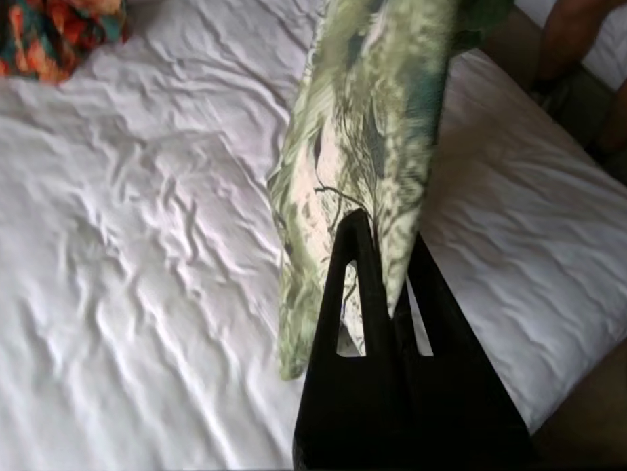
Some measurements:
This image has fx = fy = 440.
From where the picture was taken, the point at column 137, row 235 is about 68.2 centimeters away.
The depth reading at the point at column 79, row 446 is 53.5 centimeters.
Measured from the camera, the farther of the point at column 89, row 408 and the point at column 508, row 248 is the point at column 508, row 248.
